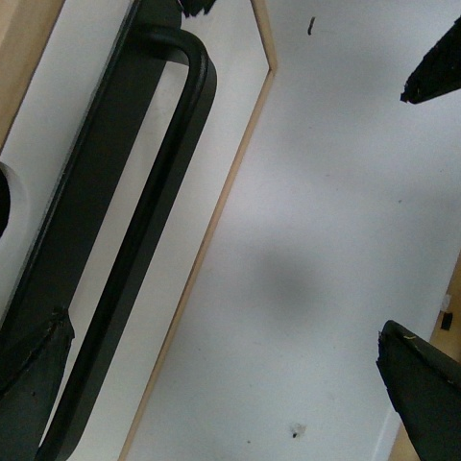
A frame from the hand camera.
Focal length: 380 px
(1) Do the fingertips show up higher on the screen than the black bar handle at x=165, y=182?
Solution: No.
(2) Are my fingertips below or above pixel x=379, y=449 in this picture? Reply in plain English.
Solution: In the picture, the fingertips are above pixel x=379, y=449.
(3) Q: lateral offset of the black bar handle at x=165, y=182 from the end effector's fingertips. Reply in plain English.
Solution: 1.5 centimetres left, approximately.
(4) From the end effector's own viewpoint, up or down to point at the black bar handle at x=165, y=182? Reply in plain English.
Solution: Up, as the camera sees it.
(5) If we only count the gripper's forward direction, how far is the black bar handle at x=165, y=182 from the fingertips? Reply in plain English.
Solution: Close to 4.2 centimetres.
